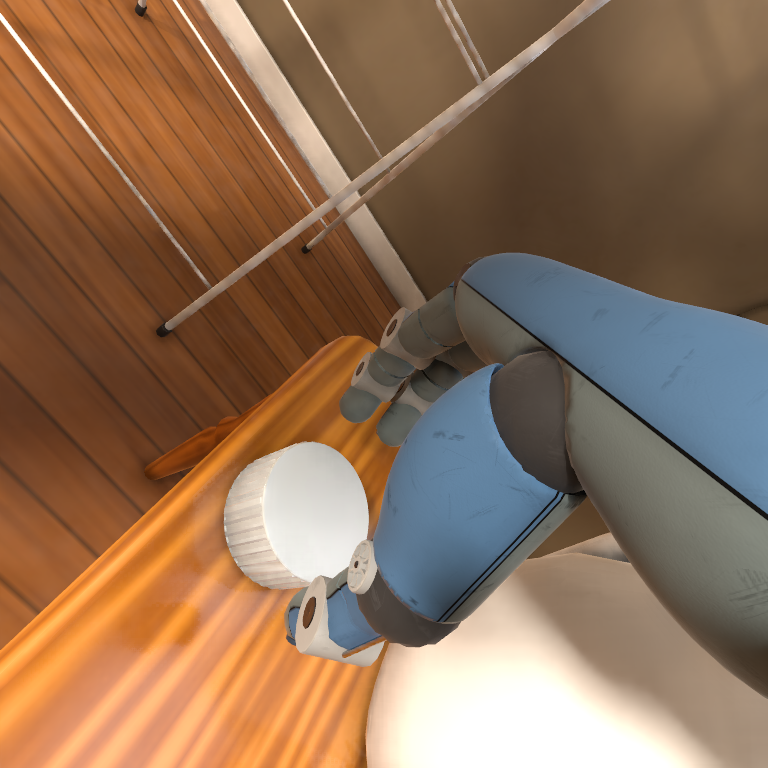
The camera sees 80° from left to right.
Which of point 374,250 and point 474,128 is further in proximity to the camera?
point 374,250

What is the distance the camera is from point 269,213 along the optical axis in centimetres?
110.6

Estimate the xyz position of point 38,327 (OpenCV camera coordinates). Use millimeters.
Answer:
(-489, -80, 650)

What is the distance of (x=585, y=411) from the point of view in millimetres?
98

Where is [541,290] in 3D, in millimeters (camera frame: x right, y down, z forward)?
(46, -27, 134)

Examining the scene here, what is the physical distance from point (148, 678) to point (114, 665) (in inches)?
0.71

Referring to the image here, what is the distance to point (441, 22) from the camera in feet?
3.35

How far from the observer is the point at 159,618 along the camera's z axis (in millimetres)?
230

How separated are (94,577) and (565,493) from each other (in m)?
0.22

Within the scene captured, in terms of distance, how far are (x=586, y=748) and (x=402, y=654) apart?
130 millimetres

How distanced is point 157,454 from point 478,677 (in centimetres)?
61.0

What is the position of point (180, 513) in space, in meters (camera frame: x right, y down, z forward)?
(-0.113, 0.072, 0.256)

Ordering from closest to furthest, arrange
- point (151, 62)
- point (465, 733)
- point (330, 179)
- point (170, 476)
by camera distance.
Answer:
1. point (465, 733)
2. point (170, 476)
3. point (151, 62)
4. point (330, 179)

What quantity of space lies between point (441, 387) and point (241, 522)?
0.14m

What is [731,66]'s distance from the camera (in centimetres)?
88.3

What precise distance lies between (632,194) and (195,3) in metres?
1.18

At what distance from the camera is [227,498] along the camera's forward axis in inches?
10.97

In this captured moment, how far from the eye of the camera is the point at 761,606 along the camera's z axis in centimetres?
6.8

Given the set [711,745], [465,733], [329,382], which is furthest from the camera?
[329,382]

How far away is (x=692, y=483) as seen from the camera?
0.07 metres

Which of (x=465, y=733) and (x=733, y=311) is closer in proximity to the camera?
(x=465, y=733)

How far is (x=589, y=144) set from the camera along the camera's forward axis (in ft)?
3.39

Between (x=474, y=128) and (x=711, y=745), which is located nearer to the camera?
(x=711, y=745)
